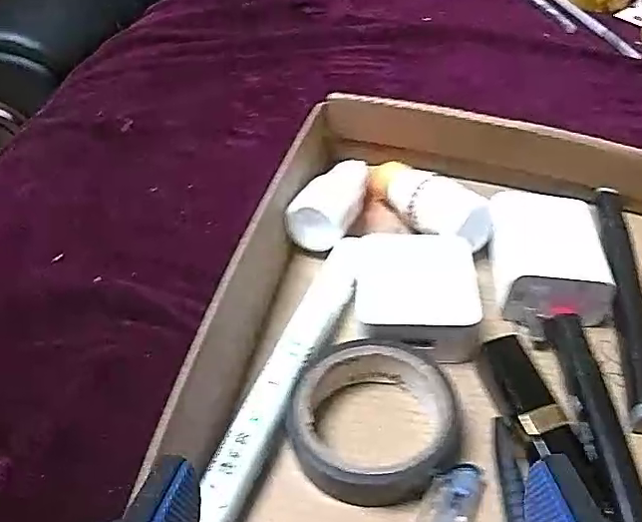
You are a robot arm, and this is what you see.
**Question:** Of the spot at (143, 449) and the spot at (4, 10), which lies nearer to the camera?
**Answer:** The spot at (143, 449).

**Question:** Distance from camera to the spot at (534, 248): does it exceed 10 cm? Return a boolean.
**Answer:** True

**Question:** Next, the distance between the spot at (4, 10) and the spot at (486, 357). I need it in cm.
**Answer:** 137.9 cm.

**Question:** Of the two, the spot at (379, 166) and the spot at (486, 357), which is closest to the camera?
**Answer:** The spot at (486, 357).

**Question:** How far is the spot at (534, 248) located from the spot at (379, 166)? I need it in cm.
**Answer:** 11.2 cm.

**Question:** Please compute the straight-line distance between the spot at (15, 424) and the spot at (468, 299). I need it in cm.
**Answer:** 18.2 cm.

